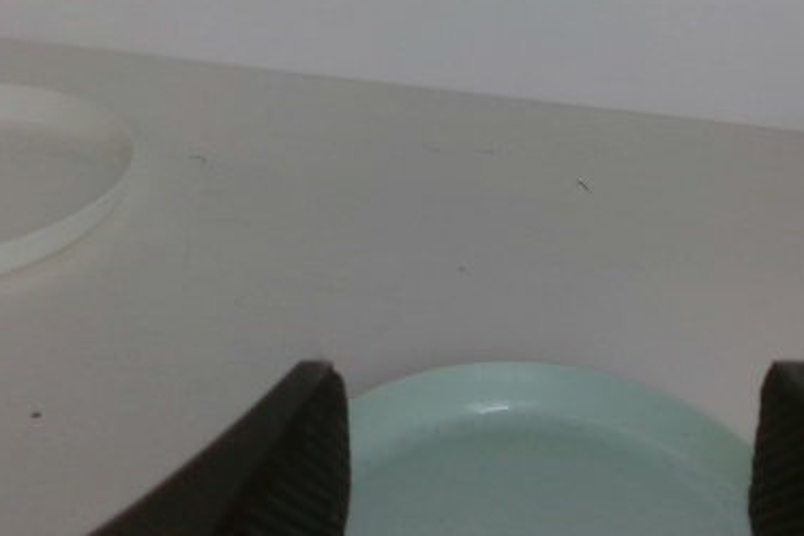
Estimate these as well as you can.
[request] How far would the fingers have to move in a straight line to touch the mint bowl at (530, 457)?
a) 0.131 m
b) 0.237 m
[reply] b)
